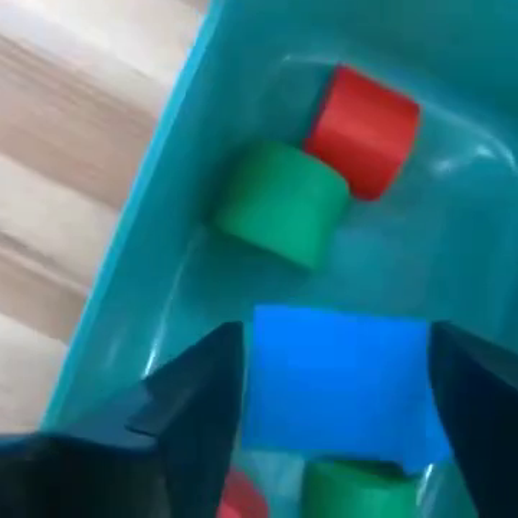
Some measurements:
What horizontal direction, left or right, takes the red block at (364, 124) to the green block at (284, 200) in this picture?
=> left
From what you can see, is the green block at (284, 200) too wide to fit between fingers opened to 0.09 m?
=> no
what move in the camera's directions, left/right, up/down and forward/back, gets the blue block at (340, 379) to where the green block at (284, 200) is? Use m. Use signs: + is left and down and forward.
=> (+0.013, -0.044, +0.034)
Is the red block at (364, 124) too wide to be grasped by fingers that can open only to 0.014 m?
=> yes
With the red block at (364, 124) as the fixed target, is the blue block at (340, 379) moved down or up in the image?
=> up
